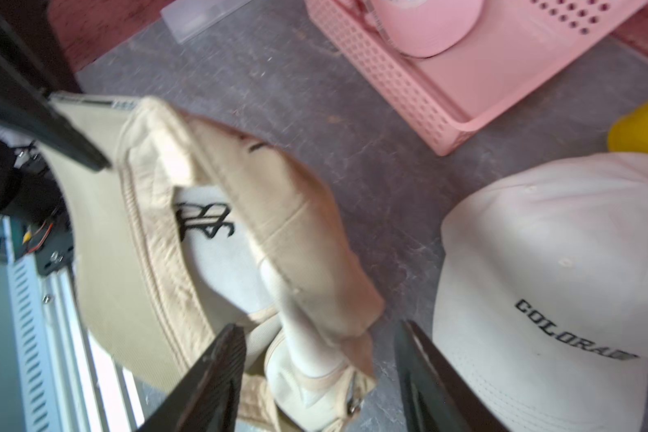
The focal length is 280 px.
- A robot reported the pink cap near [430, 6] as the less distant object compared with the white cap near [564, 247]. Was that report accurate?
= no
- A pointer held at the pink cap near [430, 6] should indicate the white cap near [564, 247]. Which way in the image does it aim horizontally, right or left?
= right
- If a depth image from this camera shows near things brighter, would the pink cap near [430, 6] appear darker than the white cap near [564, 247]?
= yes
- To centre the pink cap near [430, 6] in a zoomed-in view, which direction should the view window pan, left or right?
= right
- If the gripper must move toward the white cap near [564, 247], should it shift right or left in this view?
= right
